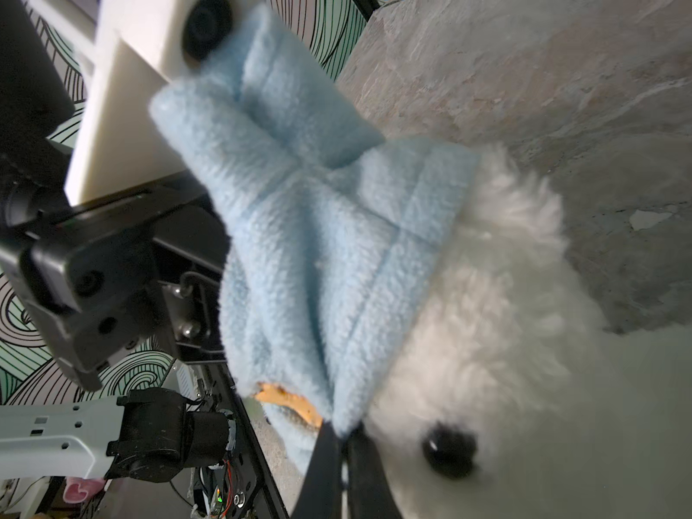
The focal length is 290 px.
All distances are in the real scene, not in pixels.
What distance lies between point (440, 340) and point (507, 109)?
0.341 meters

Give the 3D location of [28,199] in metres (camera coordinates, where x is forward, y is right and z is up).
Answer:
(0.120, -0.132, 0.024)

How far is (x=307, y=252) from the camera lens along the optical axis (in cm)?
6.8

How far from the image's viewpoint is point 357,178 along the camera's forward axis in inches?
2.78

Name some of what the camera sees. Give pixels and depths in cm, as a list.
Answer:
- blue shirt (321, 251): 6.9 cm
- teddy bear (501, 359): 6.7 cm

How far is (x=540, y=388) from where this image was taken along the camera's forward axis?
70 mm

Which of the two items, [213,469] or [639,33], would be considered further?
[213,469]

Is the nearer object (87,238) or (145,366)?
(87,238)

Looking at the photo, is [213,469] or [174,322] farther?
[213,469]

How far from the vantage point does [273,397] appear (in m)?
0.090

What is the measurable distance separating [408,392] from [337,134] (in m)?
0.063

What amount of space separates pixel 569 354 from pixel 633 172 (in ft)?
0.795

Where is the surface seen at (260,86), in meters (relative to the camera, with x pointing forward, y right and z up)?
(0.070, -0.021, 0.039)

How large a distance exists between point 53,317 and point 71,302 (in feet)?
0.035

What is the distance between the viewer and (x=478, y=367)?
0.219ft

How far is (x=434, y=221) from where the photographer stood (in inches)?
2.55

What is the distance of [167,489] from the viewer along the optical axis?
0.492m

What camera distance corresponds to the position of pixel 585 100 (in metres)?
0.268
